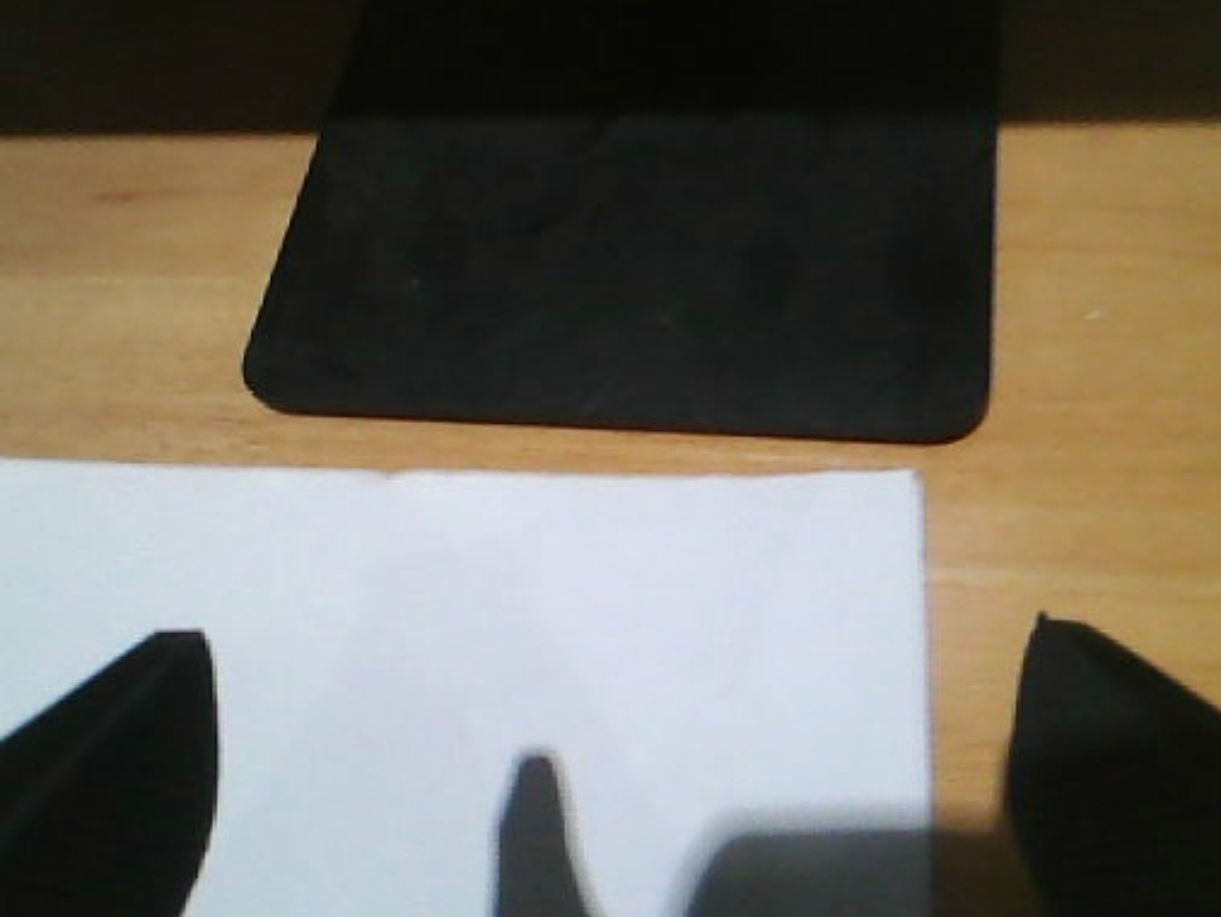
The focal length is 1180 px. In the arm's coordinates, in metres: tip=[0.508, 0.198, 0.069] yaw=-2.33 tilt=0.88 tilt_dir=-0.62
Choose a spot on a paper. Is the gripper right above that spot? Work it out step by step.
Paper: pixel (705, 640)
Going straight down, the gripper lands at: (702, 864)
Offset right in the image ≈ 0.002 m
Offset up in the image ≈ 0.042 m
Image right, in the arm's axes = (cos(yaw), sin(yaw)) = (cos(-2.33), sin(-2.33)) = (-0.688, -0.725)
Image up, in the arm's axes = (-sin(yaw), cos(yaw)) = (0.725, -0.688)
Move = offset right · image right + offset up · image up = 0.002 · (-0.688, -0.725) + 0.042 · (0.725, -0.688) = (0.029, -0.030) m
New position = tip + move = (0.508, 0.198) + (0.029, -0.030) = (0.537, 0.168) m
Distance to move = √(0.029² + (-0.030)²) = 0.042 m
Lined up (within 0.02 m)? 0.042 ≥ 0.02, so no
